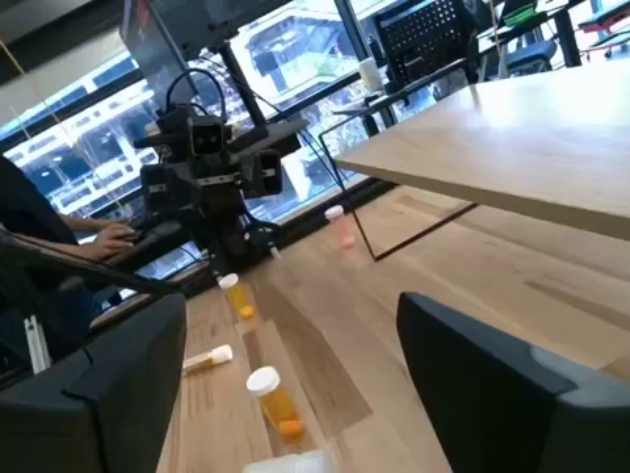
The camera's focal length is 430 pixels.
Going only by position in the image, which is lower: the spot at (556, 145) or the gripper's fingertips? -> The gripper's fingertips
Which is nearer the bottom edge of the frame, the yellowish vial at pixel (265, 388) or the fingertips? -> The yellowish vial at pixel (265, 388)
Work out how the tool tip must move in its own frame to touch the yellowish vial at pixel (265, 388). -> Left: 0.2 inches / down: 6.6 inches / forward: 6.6 inches
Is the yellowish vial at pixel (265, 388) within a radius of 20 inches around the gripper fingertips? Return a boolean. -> True
